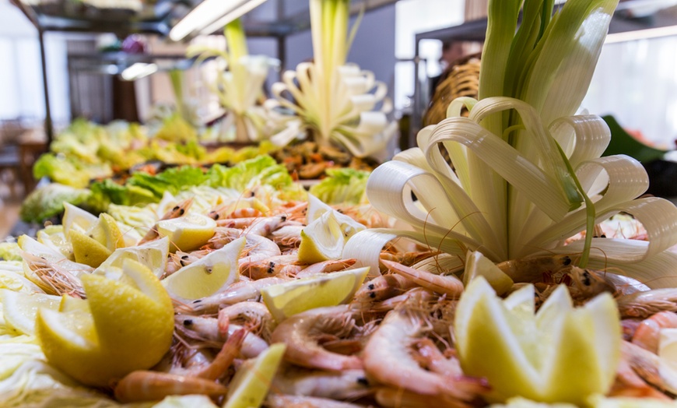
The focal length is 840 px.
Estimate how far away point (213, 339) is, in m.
0.476
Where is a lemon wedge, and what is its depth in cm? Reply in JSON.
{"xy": [109, 328], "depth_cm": 44.4}
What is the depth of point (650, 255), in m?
0.516
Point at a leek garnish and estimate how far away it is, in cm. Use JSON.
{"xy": [238, 85], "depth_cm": 127.7}
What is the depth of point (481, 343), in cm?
41.4
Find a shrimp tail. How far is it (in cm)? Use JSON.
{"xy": [163, 386], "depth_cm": 43.3}
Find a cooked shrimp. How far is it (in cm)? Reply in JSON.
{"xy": [405, 363], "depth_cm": 42.8}
